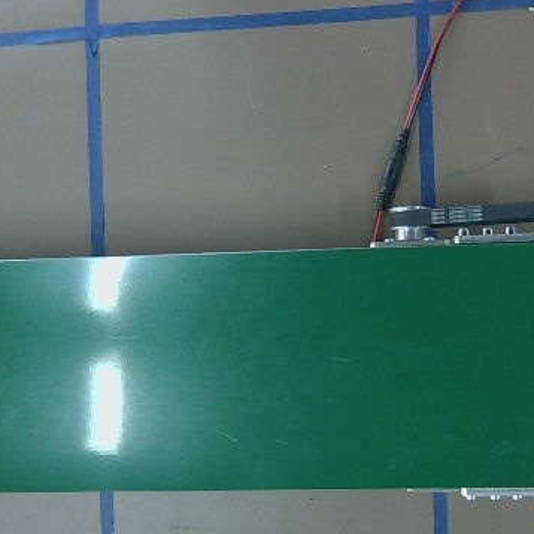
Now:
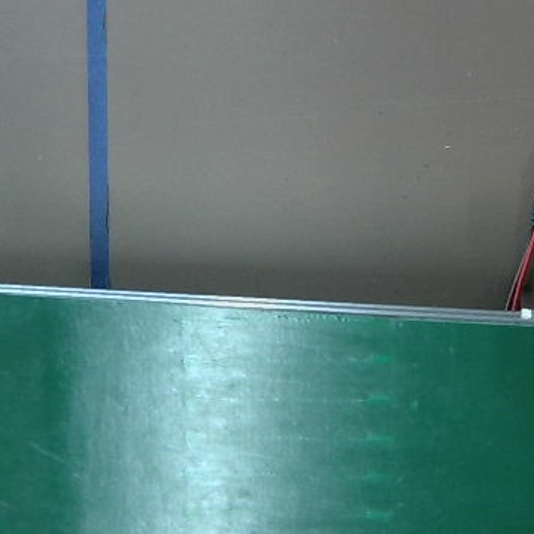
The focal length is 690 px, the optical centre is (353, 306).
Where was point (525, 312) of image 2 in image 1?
[372, 245]
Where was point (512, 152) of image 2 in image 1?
[363, 167]
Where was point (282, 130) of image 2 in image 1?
[221, 160]
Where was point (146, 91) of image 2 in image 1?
[129, 140]
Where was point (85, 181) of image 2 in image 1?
[87, 200]
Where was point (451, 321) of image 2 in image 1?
[331, 251]
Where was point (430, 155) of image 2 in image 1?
[314, 171]
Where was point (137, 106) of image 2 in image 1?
[123, 150]
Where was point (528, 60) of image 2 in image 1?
[368, 113]
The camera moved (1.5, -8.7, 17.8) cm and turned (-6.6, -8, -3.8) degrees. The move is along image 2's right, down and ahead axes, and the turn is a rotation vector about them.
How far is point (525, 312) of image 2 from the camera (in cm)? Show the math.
Same point in image 1: (372, 245)
Lens distortion: small
With the camera's turn undone = (372, 245) rotated by (6.6, 8, 3.8) degrees = (477, 167)
Disparity in y = 167 - 312 = -145 px
Pixels from centre = 167 - 306 = -139 px
Depth = (focal length · move down - pixels from centre · move ahead) / disparity = (690 · (-8.7) - (-139) · 17.8) / (-145) = (-6003 - (-2474.2)) / (-145) = -3528.8 / (-145) = 24.3 cm
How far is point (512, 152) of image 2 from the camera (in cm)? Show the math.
Same point in image 1: (363, 167)
Lens distortion: small
With the camera's turn undone = (363, 167) rotated by (6.6, 8, 3.8) degrees = (474, 84)
Disparity in y = 84 - 152 = -68 px
Pixels from centre = 84 - 306 = -222 px
Depth = (focal length · move down - pixels from centre · move ahead) / disparity = (690 · (-8.7) - (-222) · 17.8) / (-68) = (-6003 - (-3951.6)) / (-68) = -2051.4 / (-68) = 30.2 cm
